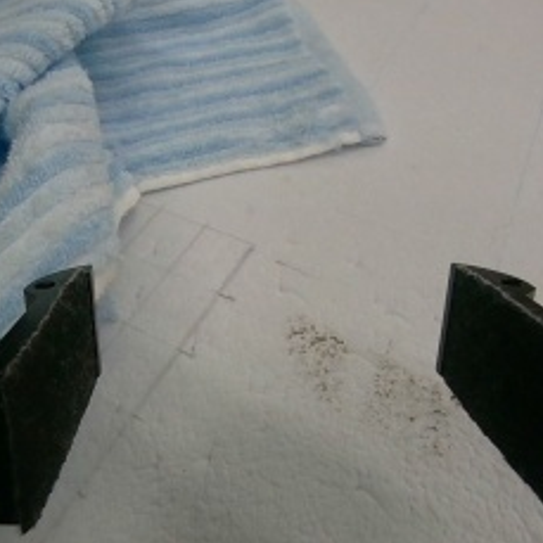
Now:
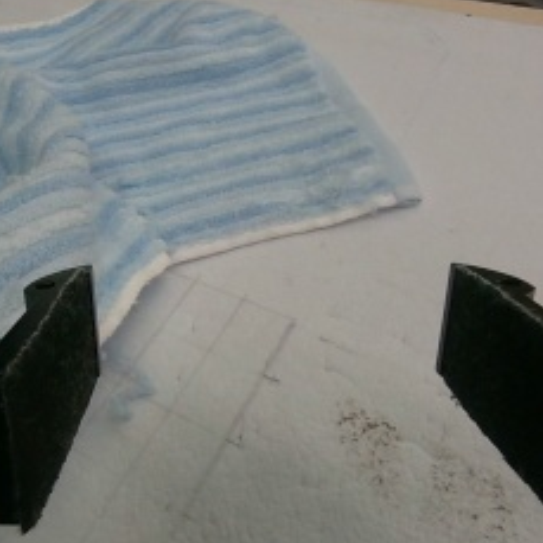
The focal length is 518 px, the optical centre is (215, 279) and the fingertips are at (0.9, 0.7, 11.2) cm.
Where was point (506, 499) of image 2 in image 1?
[443, 403]
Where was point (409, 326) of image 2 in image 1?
[364, 252]
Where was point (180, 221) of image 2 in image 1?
[147, 153]
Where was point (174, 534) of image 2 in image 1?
[122, 432]
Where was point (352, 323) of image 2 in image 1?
[309, 249]
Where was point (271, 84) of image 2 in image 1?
[248, 30]
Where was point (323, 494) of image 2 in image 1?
[268, 398]
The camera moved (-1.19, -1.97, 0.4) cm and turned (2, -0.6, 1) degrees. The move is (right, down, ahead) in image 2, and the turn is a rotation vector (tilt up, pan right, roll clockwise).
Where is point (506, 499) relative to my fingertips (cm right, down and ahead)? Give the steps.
Same point in image 1: (443, 403)
Lens distortion: small
Without the rotation = (443, 403) rotated by (-2, 0.6, -1) degrees = (454, 419)
Disparity in y = 419 − 499 = -80 px
Pixels from centre = 419 − 279 = 140 px
Depth = (focal length × move down − pixels from centre × move ahead) ÷ disparity = (518 × (-1.97) − 140 × 0.4) ÷ (-80) = (-1020.46 − 56) ÷ (-80) = -1076.46 ÷ (-80) = 13.5 cm
Right of the camera = (x − centre x) × depth ÷ focal length = (506 − 215) × 13.5 ÷ 518 = 7.6 cm
Down from the camera = (y − centre y) × depth ÷ focal length = (499 − 279) × 13.5 ÷ 518 = 5.7 cm
Offset = (right, down, depth) − fingertips = (7.6, 5.7, 13.5) − (0.9, 0.7, 11.2) = (6.7, 5.0, 2.3) cm
Between the fingers? no
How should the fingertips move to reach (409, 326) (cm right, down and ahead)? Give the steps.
Same point in image 1: (364, 252)
Lens distortion: small
Without the rotation = (364, 252) rotated by (-2, 0.6, -1) degrees = (369, 267)
Disparity in y = 267 − 326 = -59 px
Pixels from centre = 267 − 279 = -12 px
Depth = (focal length × move down − pixels from centre × move ahead) ÷ disparity = (518 × (-1.97) − (-12) × 0.4) ÷ (-59) = (-1020.46 − (-4.8)) ÷ (-59) = -1015.66 ÷ (-59) = 17.2 cm
Right of the camera = (x − centre x) × depth ÷ focal length = (409 − 215) × 17.2 ÷ 518 = 6.4 cm
Down from the camera = (y − centre y) × depth ÷ focal length = (326 − 279) × 17.2 ÷ 518 = 1.6 cm
Offset = (right, down, depth) − fingertips = (6.4, 1.6, 17.2) − (0.9, 0.7, 11.2) = (5.5, 0.9, 6.0) cm
Between the fingers? no
